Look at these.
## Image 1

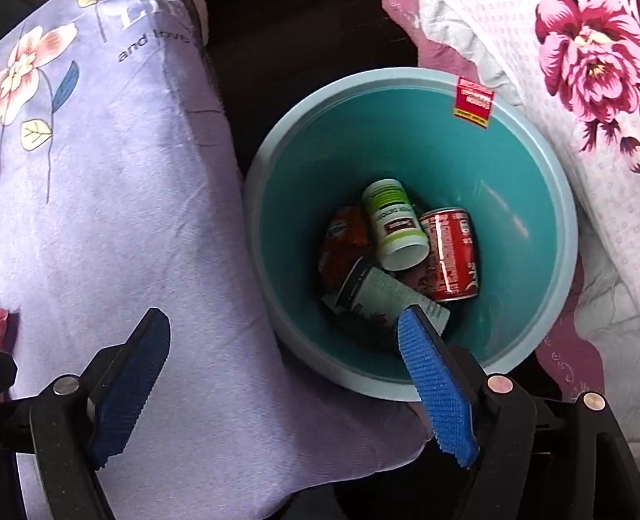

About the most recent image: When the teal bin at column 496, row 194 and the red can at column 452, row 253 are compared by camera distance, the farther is the red can.
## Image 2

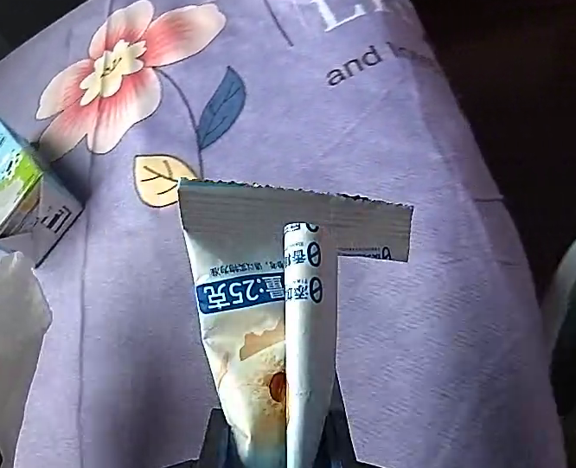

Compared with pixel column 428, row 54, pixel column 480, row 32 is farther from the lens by 27 inches.
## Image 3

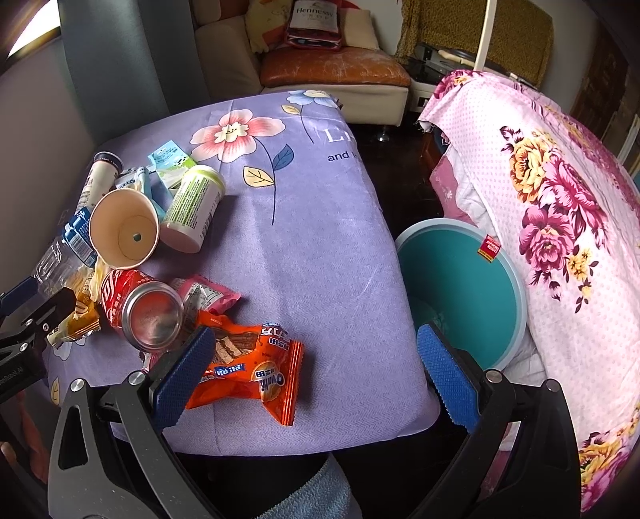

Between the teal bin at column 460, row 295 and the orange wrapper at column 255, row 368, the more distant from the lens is the teal bin.
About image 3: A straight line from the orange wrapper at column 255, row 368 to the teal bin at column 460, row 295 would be 16 inches long.
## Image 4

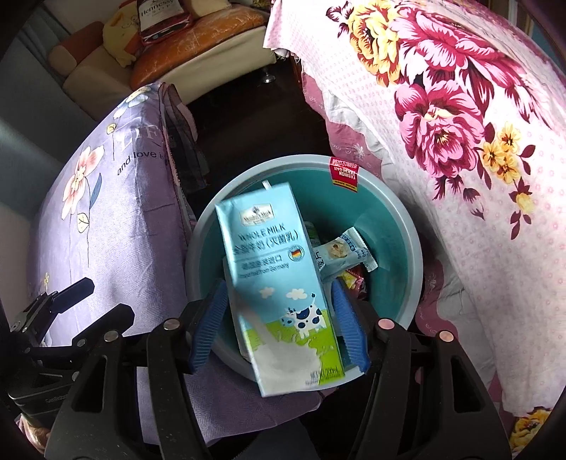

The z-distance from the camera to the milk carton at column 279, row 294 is 4 inches.
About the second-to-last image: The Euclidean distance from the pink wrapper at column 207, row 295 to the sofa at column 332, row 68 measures 39 inches.
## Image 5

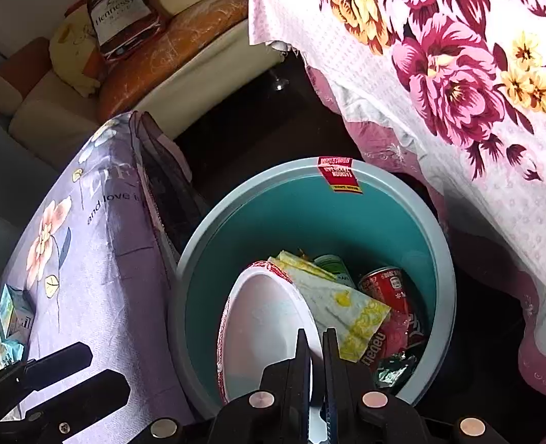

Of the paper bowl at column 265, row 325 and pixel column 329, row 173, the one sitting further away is pixel column 329, row 173.
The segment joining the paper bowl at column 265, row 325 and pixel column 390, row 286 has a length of 9 inches.
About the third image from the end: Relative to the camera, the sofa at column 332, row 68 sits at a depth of 30 inches.
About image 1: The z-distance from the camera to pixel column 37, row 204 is 8 inches.
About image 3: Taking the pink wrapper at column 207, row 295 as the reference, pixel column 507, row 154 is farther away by 6 inches.
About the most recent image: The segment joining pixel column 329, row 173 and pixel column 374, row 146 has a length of 11 inches.
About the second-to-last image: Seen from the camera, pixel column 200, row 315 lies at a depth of 3 inches.
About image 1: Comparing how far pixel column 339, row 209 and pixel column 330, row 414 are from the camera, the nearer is pixel column 330, row 414.
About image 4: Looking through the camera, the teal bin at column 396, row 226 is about 7 inches away.
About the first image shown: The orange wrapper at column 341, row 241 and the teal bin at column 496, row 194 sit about 6 inches from each other.
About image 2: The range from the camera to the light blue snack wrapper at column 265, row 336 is 4 inches.
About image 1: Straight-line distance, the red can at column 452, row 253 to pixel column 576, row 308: 7 inches.
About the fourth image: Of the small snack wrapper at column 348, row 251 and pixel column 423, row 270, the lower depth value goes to the small snack wrapper at column 348, row 251.
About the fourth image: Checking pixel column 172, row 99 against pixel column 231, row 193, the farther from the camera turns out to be pixel column 172, row 99.
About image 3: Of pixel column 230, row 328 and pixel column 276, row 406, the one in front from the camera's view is pixel column 276, row 406.
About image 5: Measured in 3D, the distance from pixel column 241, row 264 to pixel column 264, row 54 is 36 inches.
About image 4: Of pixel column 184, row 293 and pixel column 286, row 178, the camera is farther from pixel column 286, row 178.
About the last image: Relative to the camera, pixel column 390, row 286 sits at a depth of 12 inches.
